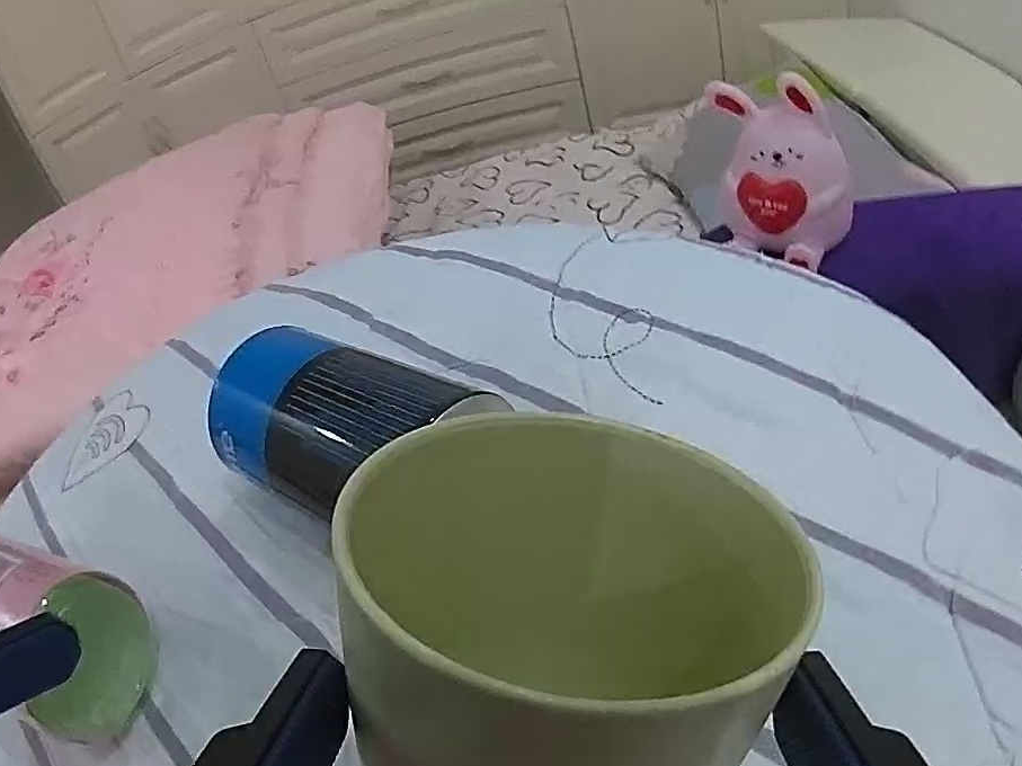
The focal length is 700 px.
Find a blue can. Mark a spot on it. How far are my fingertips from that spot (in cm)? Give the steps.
Where the fingertips would meet: at (563, 674), depth ≈ 12.9 cm
Blue can: at (298, 404), depth ≈ 21.6 cm
Forward = object depth − fingertip depth = 21.6 − 12.9 = 8.7 cm
Right of the fingertips ≈ -8.6 cm
Down from the fingertips ≈ -6.2 cm
Total distance = √(forward² + right² + down²) = √(8.7² + (-8.6)² + (-6.2)²) = 13.7 cm
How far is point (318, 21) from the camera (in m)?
1.407
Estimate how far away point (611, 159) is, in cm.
127.8
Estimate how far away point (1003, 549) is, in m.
0.192
